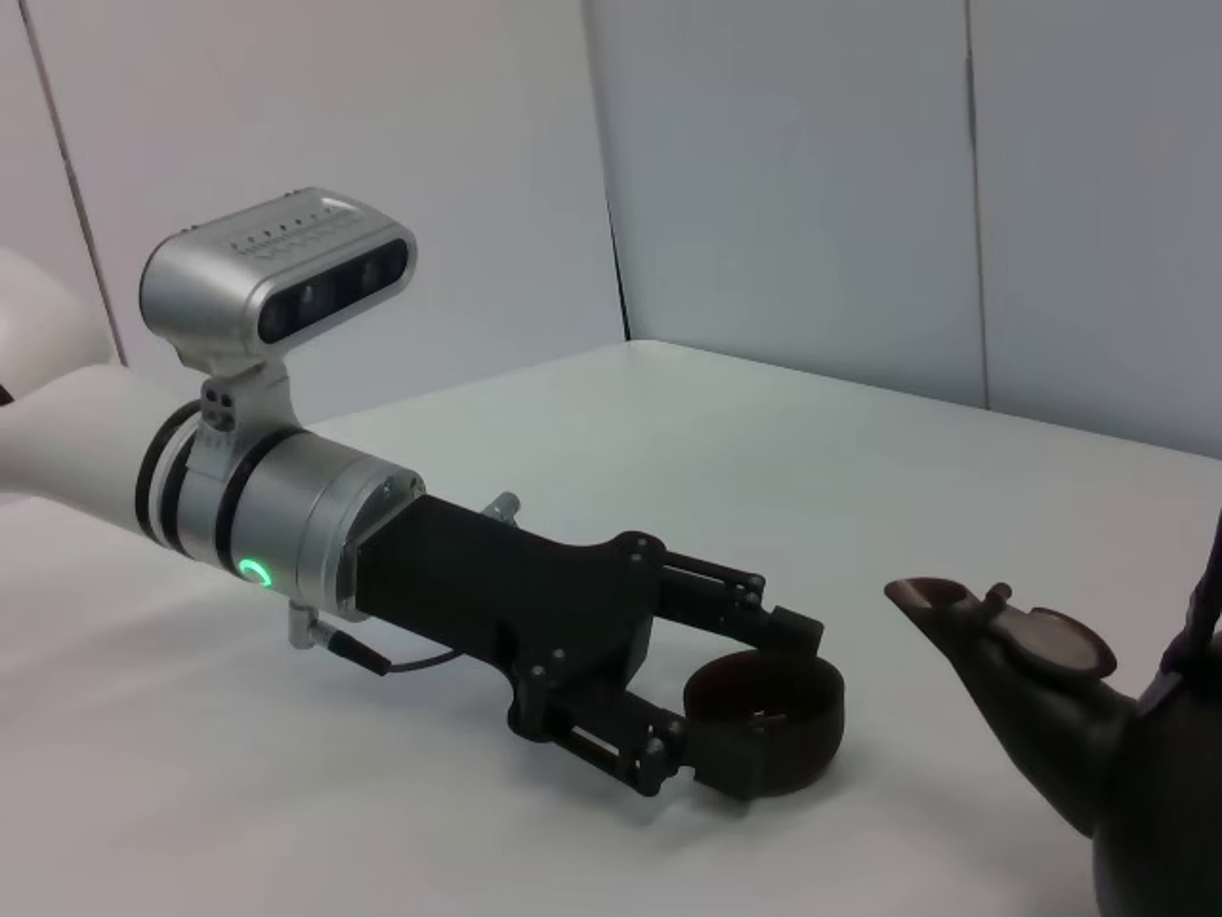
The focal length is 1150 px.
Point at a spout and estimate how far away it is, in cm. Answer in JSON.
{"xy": [1033, 669], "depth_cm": 24.2}
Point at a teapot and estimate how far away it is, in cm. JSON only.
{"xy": [1127, 768], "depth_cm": 22.8}
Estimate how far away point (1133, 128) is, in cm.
56.9
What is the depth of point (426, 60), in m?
0.852
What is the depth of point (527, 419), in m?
0.811
